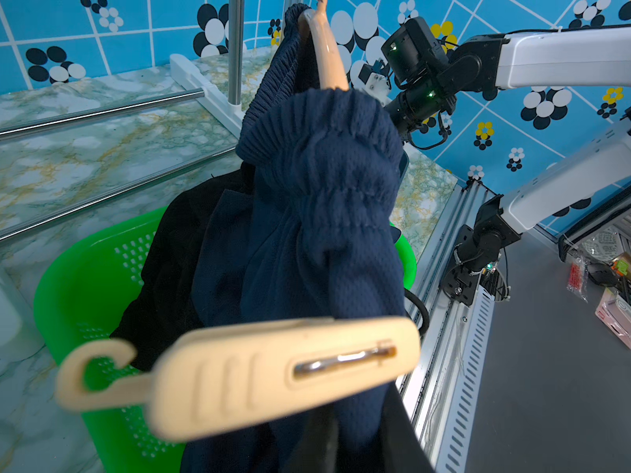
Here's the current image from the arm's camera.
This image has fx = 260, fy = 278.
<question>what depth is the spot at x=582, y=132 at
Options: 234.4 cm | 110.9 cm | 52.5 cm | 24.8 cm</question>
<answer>52.5 cm</answer>
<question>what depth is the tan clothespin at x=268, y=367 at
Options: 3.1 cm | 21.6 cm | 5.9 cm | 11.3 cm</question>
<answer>5.9 cm</answer>
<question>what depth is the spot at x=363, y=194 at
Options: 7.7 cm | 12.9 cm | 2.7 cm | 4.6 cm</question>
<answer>7.7 cm</answer>
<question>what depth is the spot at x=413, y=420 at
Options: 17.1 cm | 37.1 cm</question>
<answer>37.1 cm</answer>
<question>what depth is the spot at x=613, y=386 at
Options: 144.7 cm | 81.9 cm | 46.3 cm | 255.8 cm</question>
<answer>46.3 cm</answer>
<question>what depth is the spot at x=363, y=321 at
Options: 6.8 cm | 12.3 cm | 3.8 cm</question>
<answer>6.8 cm</answer>
